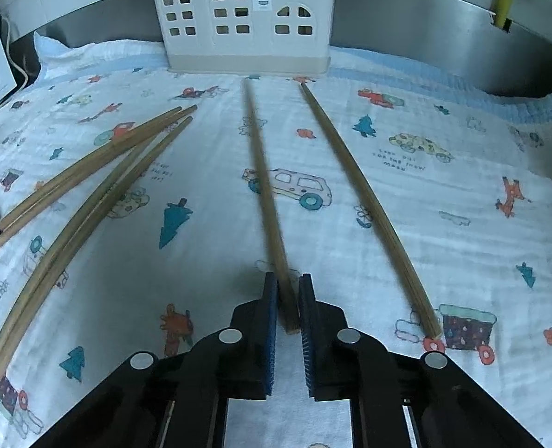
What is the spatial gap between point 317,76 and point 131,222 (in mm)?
229

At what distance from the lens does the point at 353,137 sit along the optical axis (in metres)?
0.20

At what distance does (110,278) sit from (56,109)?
0.976ft

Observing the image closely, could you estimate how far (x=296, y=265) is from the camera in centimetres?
13.8

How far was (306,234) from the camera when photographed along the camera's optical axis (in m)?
0.15

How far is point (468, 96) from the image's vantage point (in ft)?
0.85

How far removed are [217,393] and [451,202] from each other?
0.554 feet

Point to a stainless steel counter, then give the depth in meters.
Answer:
(448,33), 0.247 meters

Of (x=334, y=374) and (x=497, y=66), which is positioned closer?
(x=334, y=374)

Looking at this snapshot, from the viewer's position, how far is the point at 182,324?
120 mm

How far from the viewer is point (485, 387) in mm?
90

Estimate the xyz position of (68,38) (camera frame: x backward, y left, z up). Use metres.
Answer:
(-0.344, 0.397, 0.341)

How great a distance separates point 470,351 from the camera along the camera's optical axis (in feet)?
0.34

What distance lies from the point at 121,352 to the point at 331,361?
0.10 meters

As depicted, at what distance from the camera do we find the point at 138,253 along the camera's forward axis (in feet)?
0.46

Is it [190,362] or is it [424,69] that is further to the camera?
[424,69]

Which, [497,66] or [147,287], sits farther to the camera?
[497,66]

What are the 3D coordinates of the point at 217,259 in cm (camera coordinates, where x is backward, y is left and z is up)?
(-14.0, 2.9, -1.8)
